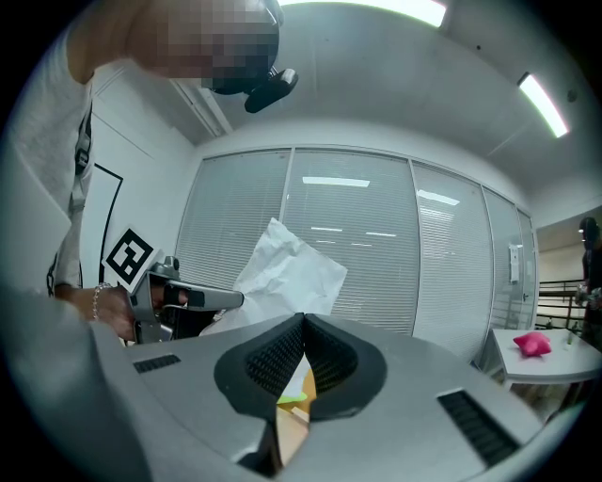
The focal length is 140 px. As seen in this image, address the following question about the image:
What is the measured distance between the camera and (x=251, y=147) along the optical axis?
4.485ft

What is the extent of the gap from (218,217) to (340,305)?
4.406ft

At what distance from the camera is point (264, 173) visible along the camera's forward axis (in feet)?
4.224

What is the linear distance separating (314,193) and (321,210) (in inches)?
6.59

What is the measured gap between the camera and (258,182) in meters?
1.279

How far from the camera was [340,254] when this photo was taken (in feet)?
3.489

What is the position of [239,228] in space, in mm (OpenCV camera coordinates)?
(-563, -107, 1218)

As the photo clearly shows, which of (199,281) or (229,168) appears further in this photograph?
(229,168)

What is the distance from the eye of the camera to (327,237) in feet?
3.611

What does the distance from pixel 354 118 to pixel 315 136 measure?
580mm

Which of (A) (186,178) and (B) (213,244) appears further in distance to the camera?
(A) (186,178)

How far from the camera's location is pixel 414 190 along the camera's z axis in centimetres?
108.7

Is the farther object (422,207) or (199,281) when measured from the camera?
(199,281)

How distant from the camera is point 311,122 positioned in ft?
4.451

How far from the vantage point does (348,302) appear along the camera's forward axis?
984 millimetres

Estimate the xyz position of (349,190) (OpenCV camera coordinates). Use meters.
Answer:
(0.409, -0.426, 1.152)

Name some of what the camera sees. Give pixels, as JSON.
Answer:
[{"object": "sheet", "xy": [283, 268]}]

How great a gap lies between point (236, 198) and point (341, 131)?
4.311 ft
